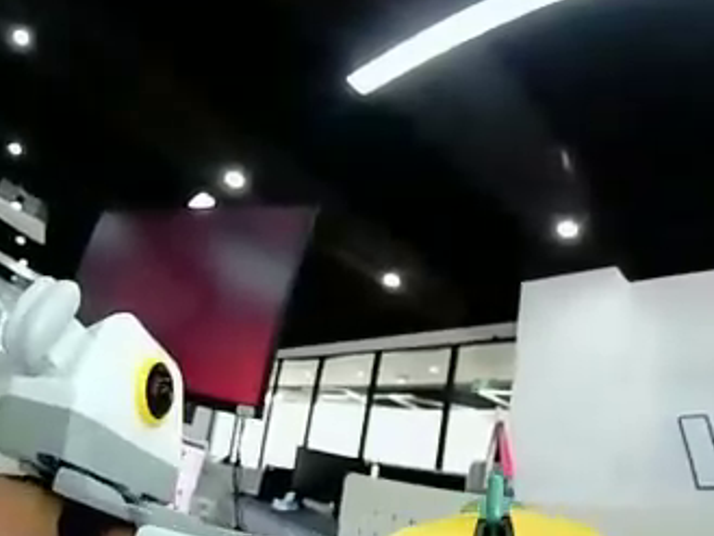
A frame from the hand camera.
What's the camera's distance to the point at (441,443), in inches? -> 149.4 in
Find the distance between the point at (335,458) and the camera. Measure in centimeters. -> 273.7 cm
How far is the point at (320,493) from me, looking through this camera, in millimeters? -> 2571 mm
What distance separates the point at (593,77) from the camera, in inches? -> 74.4 in
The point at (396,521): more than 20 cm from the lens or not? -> Yes
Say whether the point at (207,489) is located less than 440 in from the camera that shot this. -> Yes
